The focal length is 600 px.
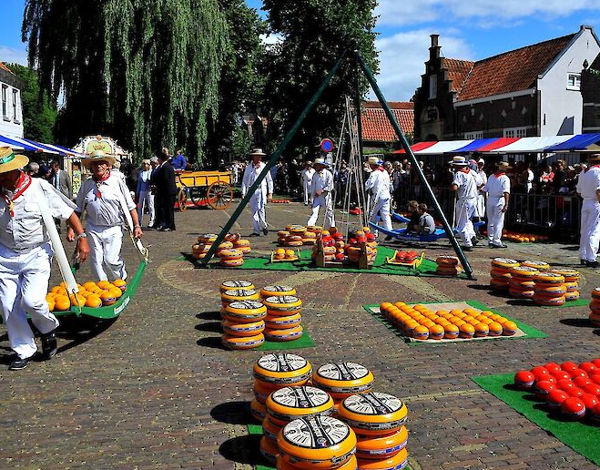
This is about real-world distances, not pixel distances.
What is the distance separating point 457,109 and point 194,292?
37.6 m

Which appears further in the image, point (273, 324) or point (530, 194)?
point (530, 194)

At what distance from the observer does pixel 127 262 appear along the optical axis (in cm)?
1244

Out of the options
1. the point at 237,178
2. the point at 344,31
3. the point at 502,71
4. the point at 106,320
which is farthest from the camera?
the point at 237,178

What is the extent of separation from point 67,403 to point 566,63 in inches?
1532

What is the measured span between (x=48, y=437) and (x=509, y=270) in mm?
7497

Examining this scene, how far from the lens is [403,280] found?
1079 centimetres

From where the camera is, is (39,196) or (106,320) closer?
(39,196)

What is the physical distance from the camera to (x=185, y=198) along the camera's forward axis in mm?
25292

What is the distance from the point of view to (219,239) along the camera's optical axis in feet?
37.6

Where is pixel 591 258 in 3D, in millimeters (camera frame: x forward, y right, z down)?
(12273, 6051, 482)

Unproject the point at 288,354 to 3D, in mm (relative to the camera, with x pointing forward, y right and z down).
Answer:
(5287, -105, 1063)

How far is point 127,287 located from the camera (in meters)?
7.63

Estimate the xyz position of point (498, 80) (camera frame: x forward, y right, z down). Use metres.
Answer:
(40.46, 13.56, -10.54)

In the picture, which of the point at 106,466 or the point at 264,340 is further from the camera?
the point at 264,340

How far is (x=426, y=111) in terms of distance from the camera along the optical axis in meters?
46.8

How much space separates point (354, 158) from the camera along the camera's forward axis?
1256 centimetres

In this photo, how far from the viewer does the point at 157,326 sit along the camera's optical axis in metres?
7.77

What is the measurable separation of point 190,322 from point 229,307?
129 cm

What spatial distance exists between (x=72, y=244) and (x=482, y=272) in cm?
968

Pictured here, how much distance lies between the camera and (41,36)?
22912 mm

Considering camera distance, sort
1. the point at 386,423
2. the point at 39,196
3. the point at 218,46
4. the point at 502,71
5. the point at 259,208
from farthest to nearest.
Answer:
the point at 502,71
the point at 218,46
the point at 259,208
the point at 39,196
the point at 386,423

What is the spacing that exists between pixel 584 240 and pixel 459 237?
439cm
